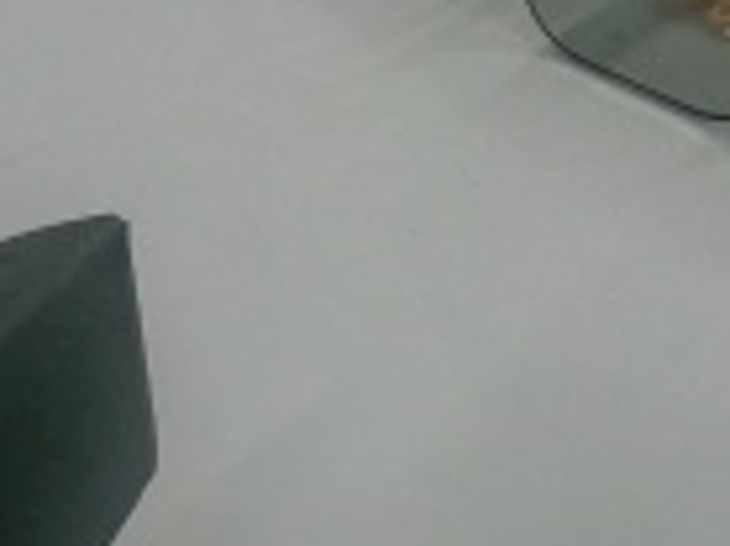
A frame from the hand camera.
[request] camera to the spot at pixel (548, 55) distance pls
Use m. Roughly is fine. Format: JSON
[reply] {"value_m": 0.23}
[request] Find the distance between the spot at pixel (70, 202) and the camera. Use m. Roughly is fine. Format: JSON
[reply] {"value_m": 0.21}
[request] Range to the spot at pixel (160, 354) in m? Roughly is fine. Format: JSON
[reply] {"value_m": 0.18}
